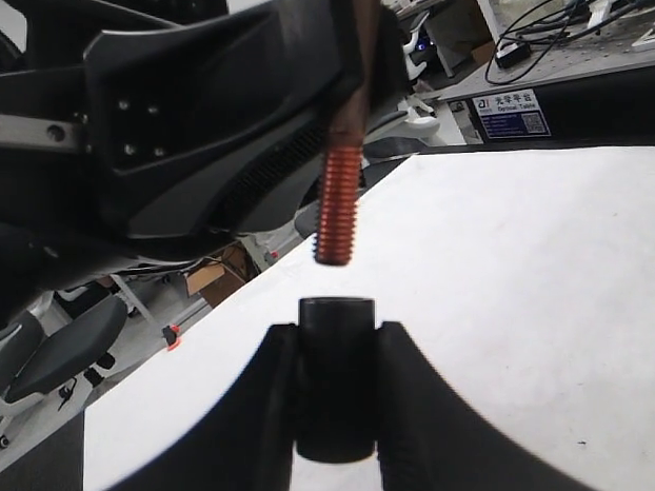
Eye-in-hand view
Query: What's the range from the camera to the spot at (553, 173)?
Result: It's about 53.2 cm away.
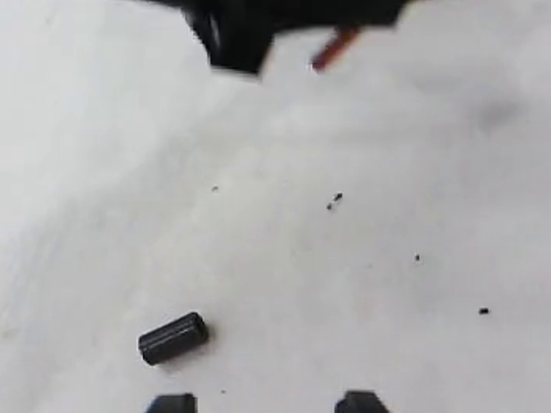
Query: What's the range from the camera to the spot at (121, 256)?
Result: It's about 46.1 cm away.
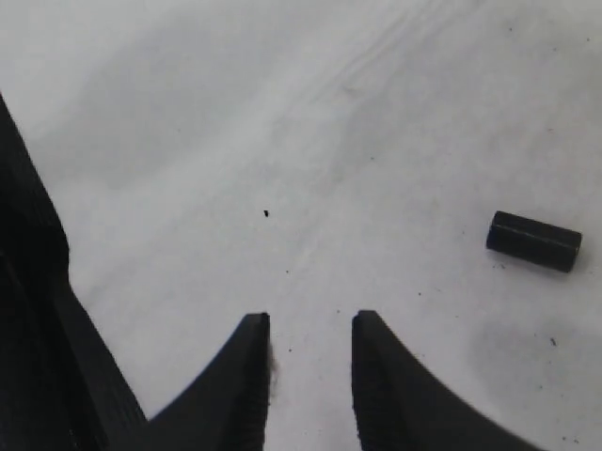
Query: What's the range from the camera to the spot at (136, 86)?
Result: It's about 30.8 cm away.
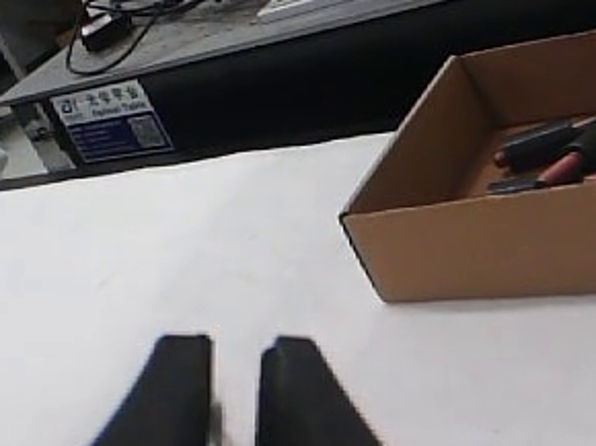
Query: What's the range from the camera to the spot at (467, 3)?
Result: It's about 60.9 cm away.
